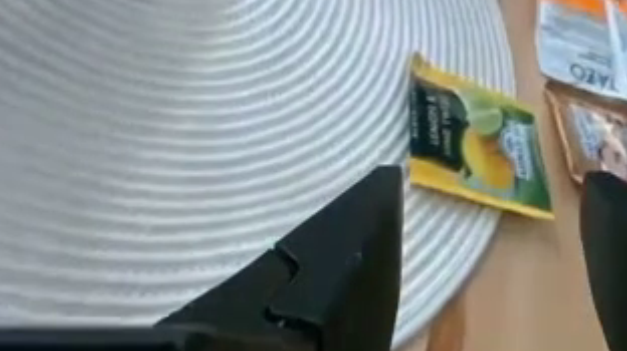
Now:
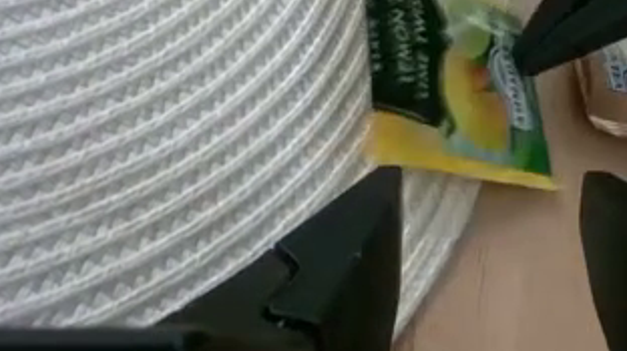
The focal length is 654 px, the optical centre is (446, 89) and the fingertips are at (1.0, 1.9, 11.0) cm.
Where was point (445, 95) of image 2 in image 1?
[463, 153]
